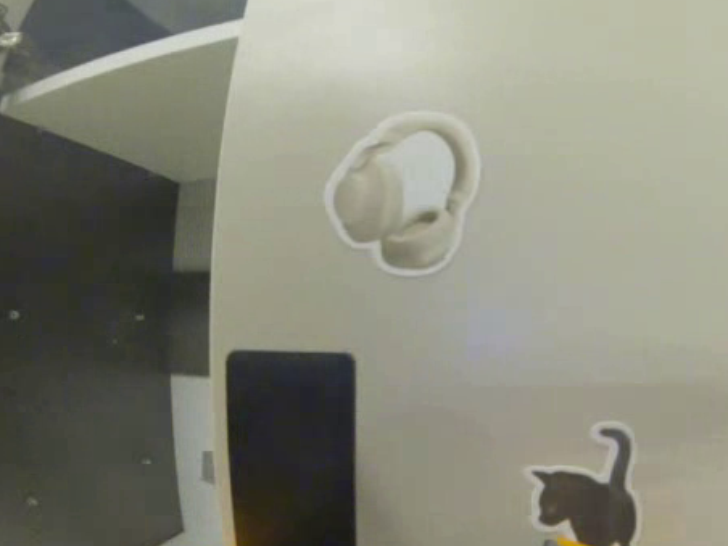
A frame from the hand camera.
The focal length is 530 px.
Of the surface at (97, 116) and the surface at (435, 118), the one sitting further away is the surface at (97, 116).
Looking through the camera, the surface at (100, 329) is about 38.8 cm away.
Straight-line distance, the surface at (435, 118) to the surface at (277, 7): 8.0 cm.
The z-distance from the camera to the surface at (277, 7) is 16.3 cm.
The range from the camera to the surface at (105, 461) is 37.0 cm.
